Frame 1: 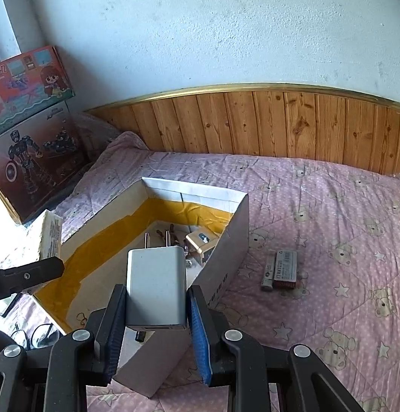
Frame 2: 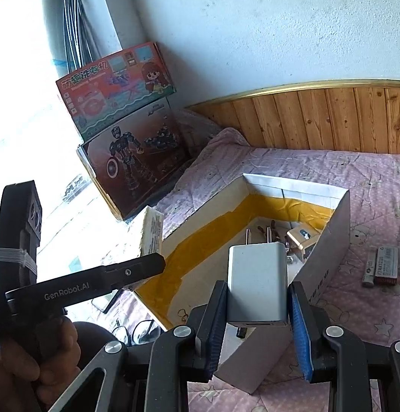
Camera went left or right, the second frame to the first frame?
right
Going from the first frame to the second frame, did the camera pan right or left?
left
